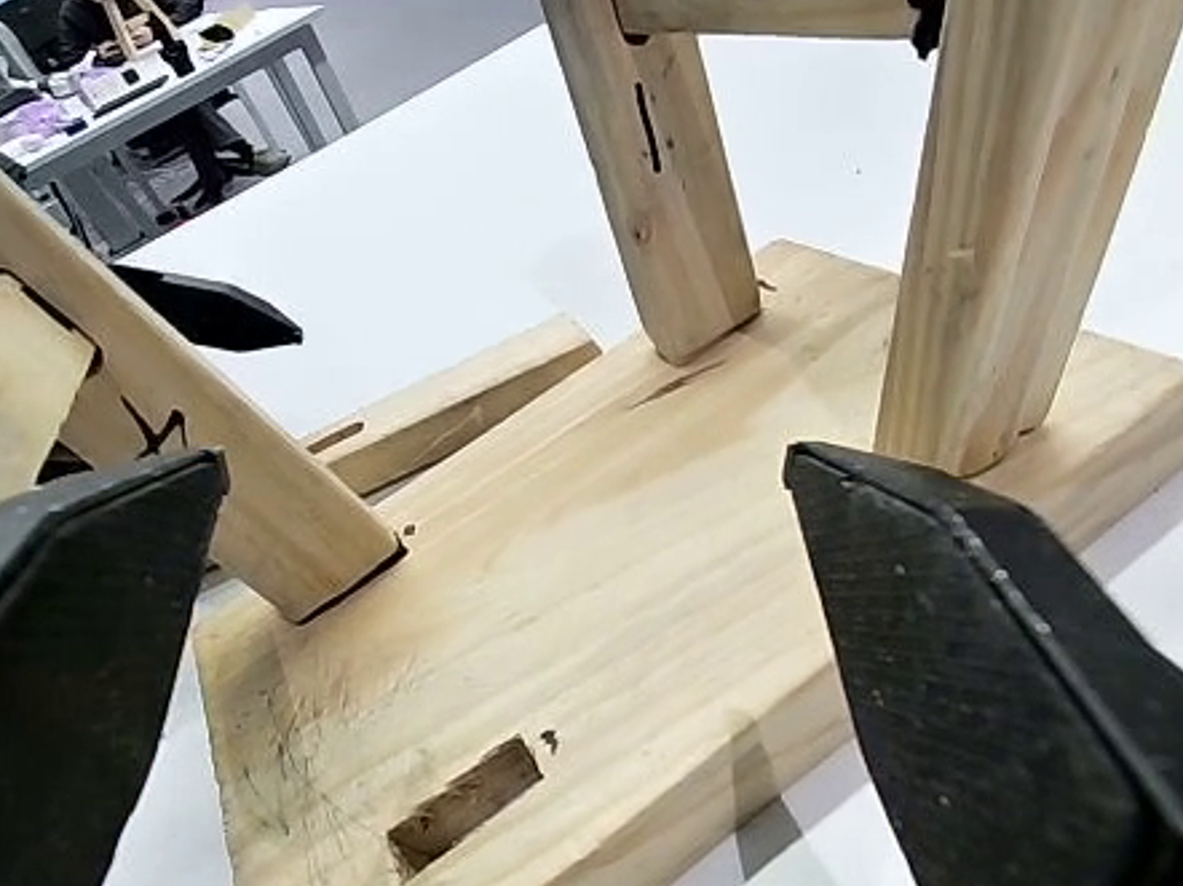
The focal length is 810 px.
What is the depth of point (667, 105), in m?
0.215
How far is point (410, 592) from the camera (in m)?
0.226
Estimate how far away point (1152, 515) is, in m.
0.183
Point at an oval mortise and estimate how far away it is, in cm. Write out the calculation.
Pixel: (504, 774)
Edges: (395, 857), (531, 753)
Size in pixels = √((531 - 395)² + (857 - 753)²) = 171 px
Physical size ≈ 3.6 cm
Depth = focal length × physical size / size in pixels = 810 × 3.6 / 171 = 17.1 cm
